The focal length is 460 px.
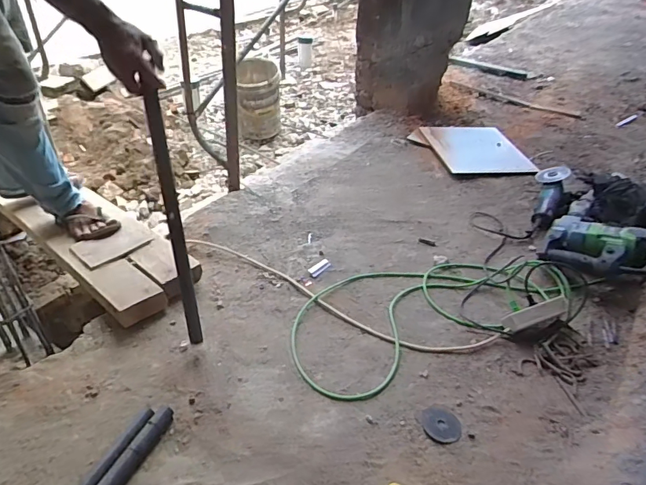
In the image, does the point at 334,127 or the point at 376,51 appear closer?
the point at 376,51

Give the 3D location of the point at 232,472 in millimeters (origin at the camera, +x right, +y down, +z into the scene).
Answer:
(-165, 417, 828)

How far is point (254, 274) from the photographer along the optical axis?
1.23 m

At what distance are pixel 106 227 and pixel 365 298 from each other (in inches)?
28.93

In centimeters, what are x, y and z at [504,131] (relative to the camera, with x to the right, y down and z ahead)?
(78.7, -48.2, 201.1)

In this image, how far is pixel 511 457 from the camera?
881 millimetres

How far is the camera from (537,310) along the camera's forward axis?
109.3 cm

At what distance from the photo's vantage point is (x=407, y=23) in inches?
71.03

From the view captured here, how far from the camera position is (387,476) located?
831 millimetres

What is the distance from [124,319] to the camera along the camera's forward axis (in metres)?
1.04

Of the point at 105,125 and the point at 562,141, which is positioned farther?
the point at 105,125

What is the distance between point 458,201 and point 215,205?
802mm

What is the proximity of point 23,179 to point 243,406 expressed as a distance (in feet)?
2.79

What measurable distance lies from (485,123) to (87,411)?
6.077ft

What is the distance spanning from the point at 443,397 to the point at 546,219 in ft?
2.45

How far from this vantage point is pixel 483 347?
1.09 m

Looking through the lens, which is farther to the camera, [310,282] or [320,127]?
[320,127]

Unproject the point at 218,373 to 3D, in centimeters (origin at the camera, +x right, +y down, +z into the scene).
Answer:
(-22.6, 28.1, 97.9)

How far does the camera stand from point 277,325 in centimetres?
109.4

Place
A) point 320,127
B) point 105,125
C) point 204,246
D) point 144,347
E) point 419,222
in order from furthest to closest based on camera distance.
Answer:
1. point 320,127
2. point 105,125
3. point 419,222
4. point 204,246
5. point 144,347

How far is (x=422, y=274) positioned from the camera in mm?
1265

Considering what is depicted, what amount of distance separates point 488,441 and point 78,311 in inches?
55.87

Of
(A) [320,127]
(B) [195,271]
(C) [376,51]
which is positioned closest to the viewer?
(B) [195,271]
